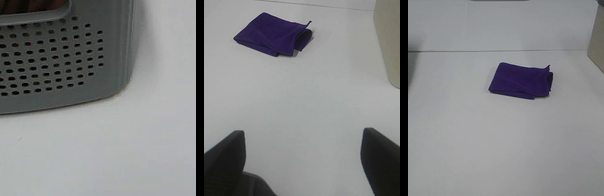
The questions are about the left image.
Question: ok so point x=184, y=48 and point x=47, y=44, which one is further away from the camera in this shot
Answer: point x=184, y=48

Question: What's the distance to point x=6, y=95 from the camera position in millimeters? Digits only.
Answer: 446

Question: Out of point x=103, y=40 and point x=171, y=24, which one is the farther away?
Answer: point x=171, y=24

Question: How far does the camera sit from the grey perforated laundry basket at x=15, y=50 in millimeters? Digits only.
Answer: 395

